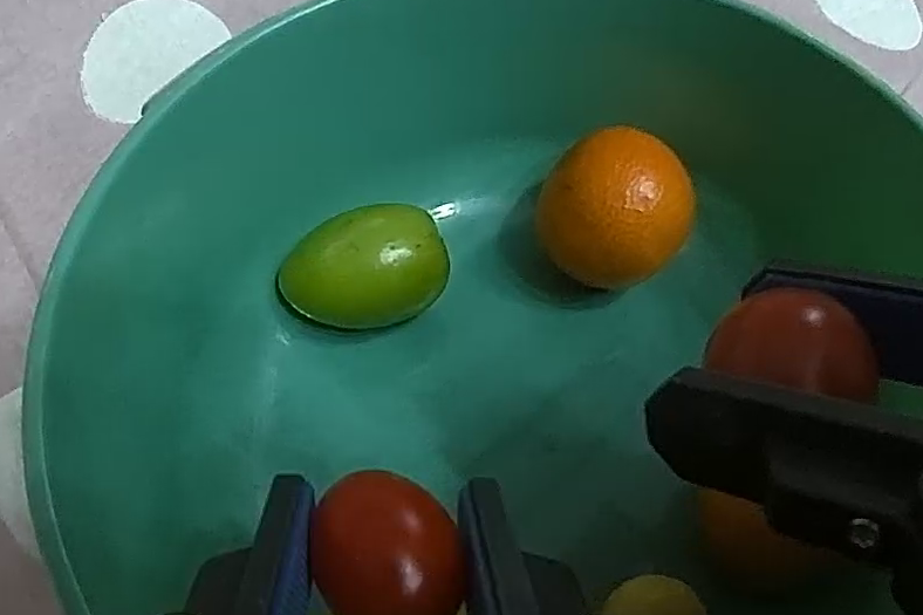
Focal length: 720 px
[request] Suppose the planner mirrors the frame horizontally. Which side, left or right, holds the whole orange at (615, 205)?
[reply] left
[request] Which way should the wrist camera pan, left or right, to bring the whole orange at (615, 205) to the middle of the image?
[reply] right
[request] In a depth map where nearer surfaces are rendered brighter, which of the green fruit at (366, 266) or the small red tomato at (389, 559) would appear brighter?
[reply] the small red tomato
